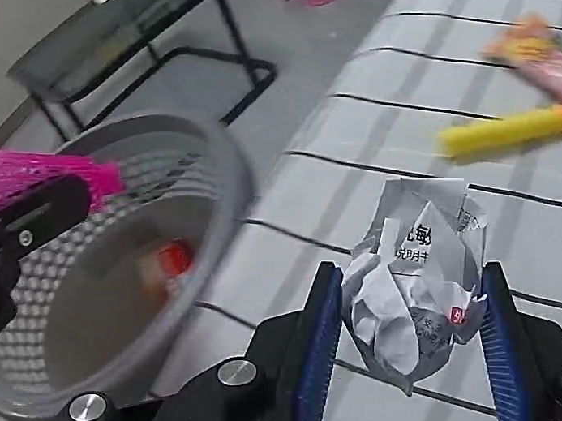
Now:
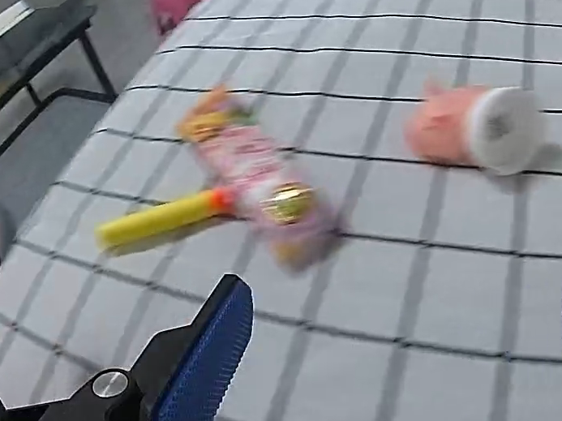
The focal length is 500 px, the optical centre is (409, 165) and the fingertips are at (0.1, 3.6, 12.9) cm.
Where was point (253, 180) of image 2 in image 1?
out of view
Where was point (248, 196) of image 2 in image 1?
out of view
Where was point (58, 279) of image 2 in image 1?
[374, 190]
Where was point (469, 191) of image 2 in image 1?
out of view
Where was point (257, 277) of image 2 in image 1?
out of view
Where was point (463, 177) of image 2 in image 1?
out of view
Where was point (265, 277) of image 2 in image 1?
out of view
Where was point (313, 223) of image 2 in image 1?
out of view
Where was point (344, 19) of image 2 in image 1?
out of view
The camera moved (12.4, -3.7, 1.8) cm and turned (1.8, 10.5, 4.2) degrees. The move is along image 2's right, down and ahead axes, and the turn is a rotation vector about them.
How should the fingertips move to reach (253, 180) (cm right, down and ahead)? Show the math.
Match in image 1: out of view, so can't triangulate
Estimated depth: about 21.6 cm
Right of the camera: about -7.0 cm
Down from the camera: about 0.7 cm
From the fingertips = (right, down, depth) - fingertips = (-7.0, 0.7, 21.6) - (0.1, 3.6, 12.9) = (-7.1, -2.9, 8.7) cm
If I closed now, would that point be between the fingertips? no
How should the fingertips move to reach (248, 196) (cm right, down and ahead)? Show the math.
Match in image 1: out of view, so can't triangulate
Estimated depth: about 21.2 cm
Right of the camera: about -7.1 cm
Down from the camera: about 1.4 cm
From the fingertips = (right, down, depth) - fingertips = (-7.1, 1.4, 21.2) - (0.1, 3.6, 12.9) = (-7.2, -2.2, 8.3) cm
If I closed now, would that point be between the fingertips? no
